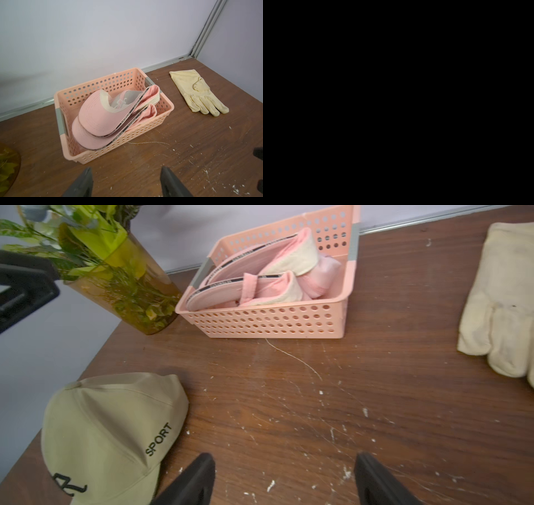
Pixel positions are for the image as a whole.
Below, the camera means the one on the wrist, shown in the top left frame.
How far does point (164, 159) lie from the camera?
11.98 inches

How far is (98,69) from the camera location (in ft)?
1.469

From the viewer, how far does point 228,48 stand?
565 millimetres

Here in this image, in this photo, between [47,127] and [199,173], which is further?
[47,127]

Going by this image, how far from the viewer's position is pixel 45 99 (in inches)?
15.61

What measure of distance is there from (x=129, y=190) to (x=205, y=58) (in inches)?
27.99

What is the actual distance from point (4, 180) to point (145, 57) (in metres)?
0.592

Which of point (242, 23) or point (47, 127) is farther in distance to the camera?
point (242, 23)

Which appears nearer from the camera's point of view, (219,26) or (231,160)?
(231,160)

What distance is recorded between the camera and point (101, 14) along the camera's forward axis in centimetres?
33.4

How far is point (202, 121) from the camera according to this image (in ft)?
1.315

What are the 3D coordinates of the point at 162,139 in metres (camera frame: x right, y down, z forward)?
(0.093, 0.120, 0.341)

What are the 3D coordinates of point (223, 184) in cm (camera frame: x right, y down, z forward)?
(23.5, 20.6, 28.4)

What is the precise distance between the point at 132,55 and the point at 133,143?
1.113ft

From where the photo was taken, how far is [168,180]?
77 millimetres

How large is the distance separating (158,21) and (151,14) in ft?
0.154

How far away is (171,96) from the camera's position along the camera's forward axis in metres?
0.465
